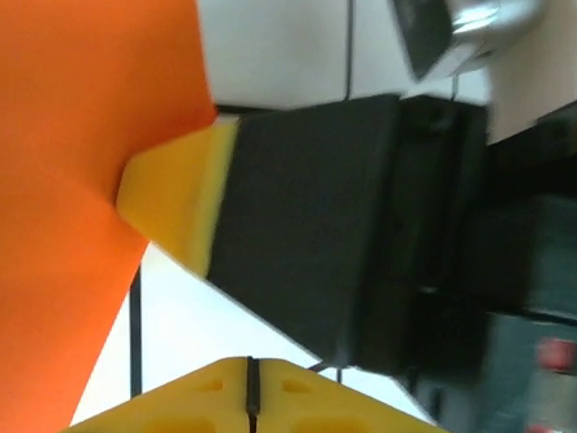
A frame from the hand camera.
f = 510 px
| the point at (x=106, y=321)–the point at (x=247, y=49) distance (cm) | 9 |
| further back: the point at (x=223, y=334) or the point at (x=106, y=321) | point at (x=223, y=334) |
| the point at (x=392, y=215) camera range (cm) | 11 |
